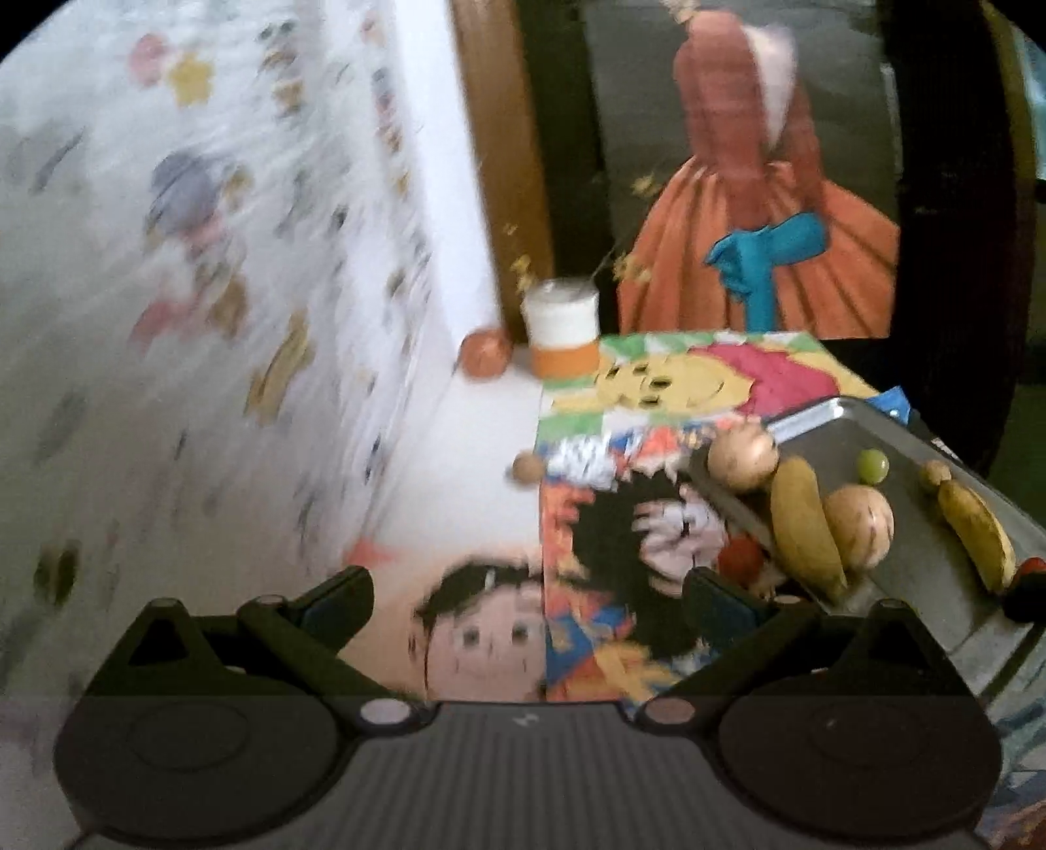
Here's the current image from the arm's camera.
(1) If a gripper meant to grasp the leftmost of the reddish fruit at (x=486, y=352) or the round tan fruit at (x=858, y=527) in the image slipped onto the other one, which did it end up grasping?
[a] the reddish fruit
[b] the round tan fruit
Solution: b
(2) Tallying items from right to left across the image, does the pale round fruit at (x=742, y=455) get tallied before the white-and-orange jar at (x=564, y=327)?
[a] no
[b] yes
Solution: b
(3) Between saying the pale round fruit at (x=742, y=455) is on the photo's right and saying it is on the photo's left, which is accurate, the second or the first?
[a] the first
[b] the second
Solution: a
(4) Which direction, left or right as seen by the camera, moves the white-and-orange jar at (x=564, y=327) horizontally farther from the green grape at (x=873, y=465)?
[a] left
[b] right
Solution: a
(5) A shout from the camera bounces off each object. Which of the yellow banana at (x=805, y=530) or the white-and-orange jar at (x=564, y=327) sends its echo back slower?
[a] the yellow banana
[b] the white-and-orange jar
Solution: b
(6) If the column index for the green grape at (x=873, y=465) were accidentally copied from the small brown ball at (x=527, y=468), would it be too small or too large, with columns numbered left to right?
[a] too small
[b] too large
Solution: a
